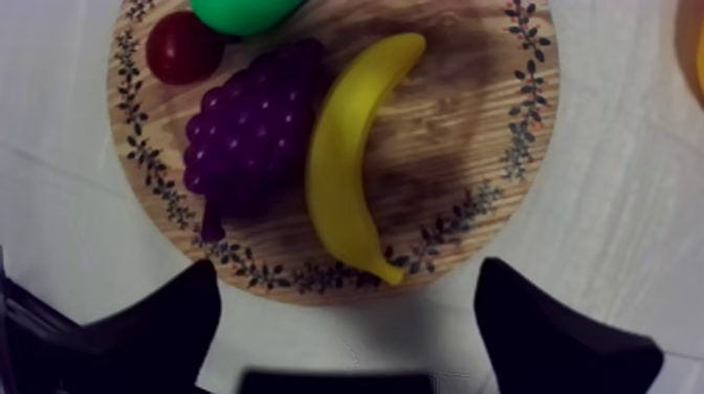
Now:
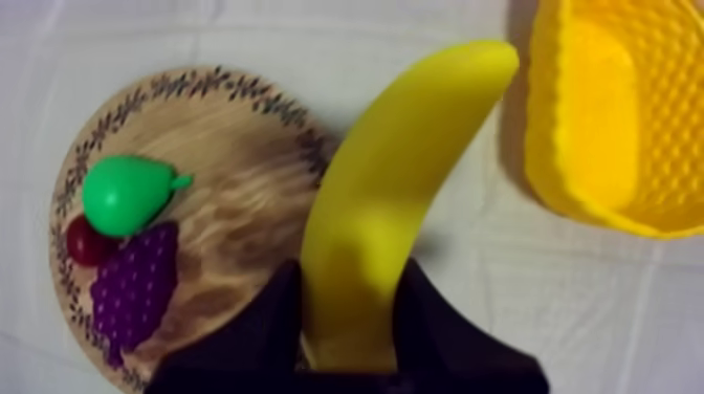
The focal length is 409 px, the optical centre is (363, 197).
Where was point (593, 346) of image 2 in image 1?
out of view
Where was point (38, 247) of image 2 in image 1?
[92, 64]
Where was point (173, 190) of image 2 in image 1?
out of view
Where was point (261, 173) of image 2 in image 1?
out of view
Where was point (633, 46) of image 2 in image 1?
out of view
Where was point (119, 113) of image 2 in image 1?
out of view
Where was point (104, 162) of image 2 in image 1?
out of view
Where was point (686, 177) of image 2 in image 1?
out of view
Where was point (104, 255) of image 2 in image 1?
[201, 61]
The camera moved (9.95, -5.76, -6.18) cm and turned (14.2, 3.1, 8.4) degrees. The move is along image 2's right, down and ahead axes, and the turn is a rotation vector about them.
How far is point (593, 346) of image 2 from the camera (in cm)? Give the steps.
Same point in image 1: out of view, so can't triangulate
Estimated depth ≈ 32.3 cm
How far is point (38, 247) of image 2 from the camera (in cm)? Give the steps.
Same point in image 1: (92, 64)
Lens distortion: too large to triangulate
Estimated depth ≈ 31.2 cm
